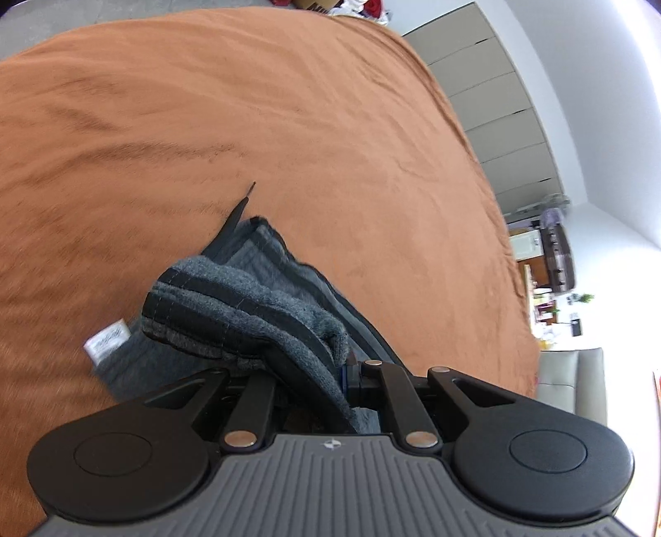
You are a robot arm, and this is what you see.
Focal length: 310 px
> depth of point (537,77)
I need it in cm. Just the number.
230.6
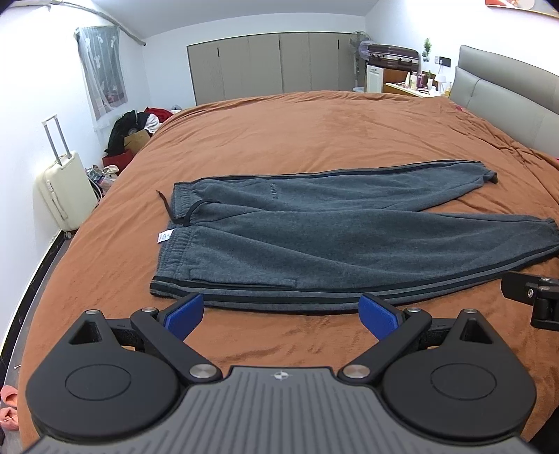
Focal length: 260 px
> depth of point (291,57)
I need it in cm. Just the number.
317.2
